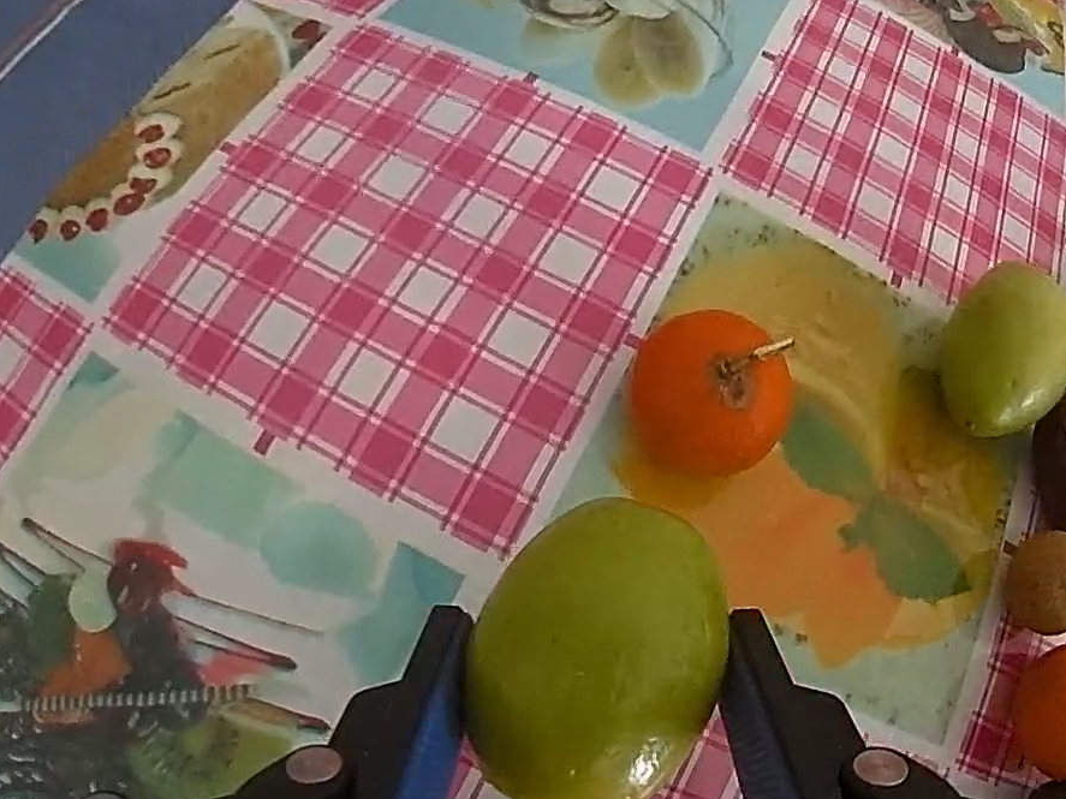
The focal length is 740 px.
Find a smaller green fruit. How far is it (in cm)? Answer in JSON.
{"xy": [1008, 347], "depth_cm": 15.9}
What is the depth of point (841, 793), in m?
0.071
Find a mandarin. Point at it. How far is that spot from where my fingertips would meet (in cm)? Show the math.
Where the fingertips would meet: at (585, 623), depth ~ 13.1 cm
Mandarin: at (708, 391), depth ~ 14.3 cm
Ahead = object depth - fingertip depth = 14.3 - 13.1 = 1.2 cm
Right of the fingertips ~ 2.4 cm
Down from the fingertips ~ -4.3 cm
Straight-line distance = sqrt(ahead**2 + right**2 + down**2) = sqrt(1.2**2 + 2.4**2 + (-4.3)**2) = 5.1 cm
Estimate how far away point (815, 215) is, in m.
0.197
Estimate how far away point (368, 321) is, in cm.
16.6
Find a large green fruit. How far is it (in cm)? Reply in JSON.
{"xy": [593, 669], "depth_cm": 9.3}
